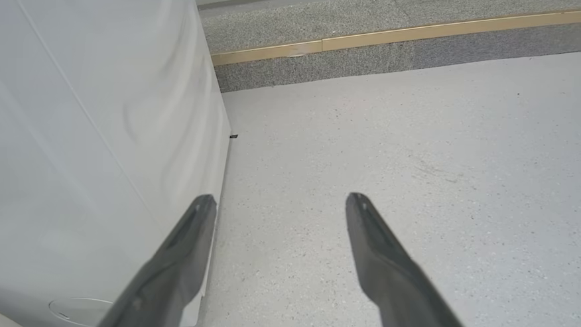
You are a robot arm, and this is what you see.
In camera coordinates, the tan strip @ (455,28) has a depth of 82.9 centimetres.
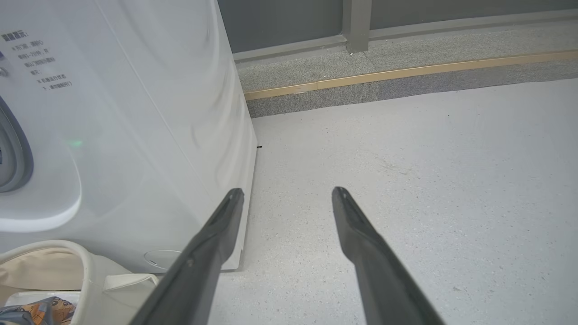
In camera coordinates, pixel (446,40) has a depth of 95.9 centimetres.
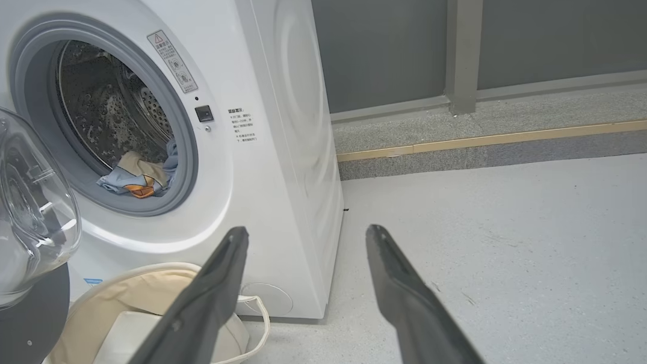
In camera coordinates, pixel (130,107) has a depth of 61.5 centimetres.
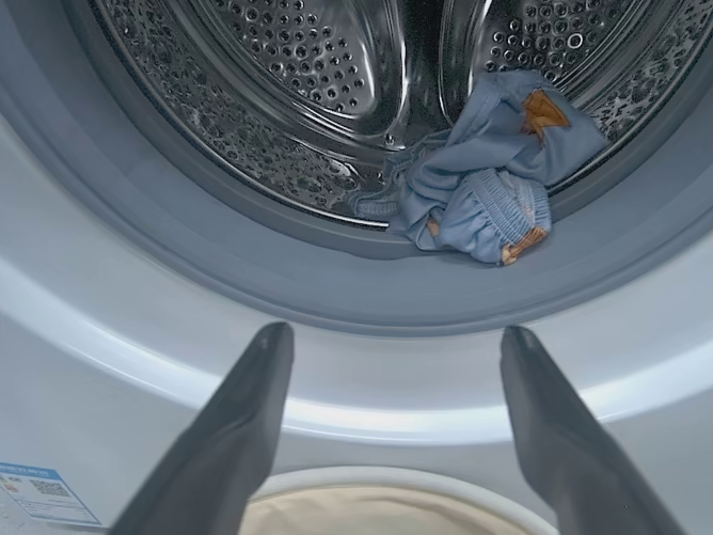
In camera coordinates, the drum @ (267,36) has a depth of 55.8 centimetres.
